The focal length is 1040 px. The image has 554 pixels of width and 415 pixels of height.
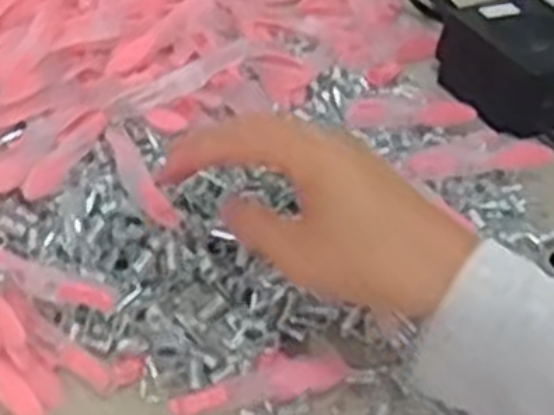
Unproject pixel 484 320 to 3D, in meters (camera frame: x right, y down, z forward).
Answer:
(0.071, 0.038, 0.372)

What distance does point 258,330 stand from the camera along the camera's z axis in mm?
456

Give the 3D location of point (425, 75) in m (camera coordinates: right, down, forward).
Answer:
(0.091, -0.082, 0.644)

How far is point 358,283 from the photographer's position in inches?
15.50

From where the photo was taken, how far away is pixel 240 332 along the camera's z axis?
456 millimetres

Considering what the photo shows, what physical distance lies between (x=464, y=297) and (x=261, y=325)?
0.11m

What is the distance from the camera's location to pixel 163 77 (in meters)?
0.53

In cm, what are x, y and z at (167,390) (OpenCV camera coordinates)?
(-4.5, 7.4, 43.0)

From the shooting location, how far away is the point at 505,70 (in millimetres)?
599

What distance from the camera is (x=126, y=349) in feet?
1.44

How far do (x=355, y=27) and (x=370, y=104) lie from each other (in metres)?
0.09

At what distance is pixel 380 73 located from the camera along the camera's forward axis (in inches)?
24.81

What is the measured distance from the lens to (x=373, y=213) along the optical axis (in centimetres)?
39.1

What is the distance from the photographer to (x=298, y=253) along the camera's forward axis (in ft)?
1.32

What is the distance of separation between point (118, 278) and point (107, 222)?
0.03 meters
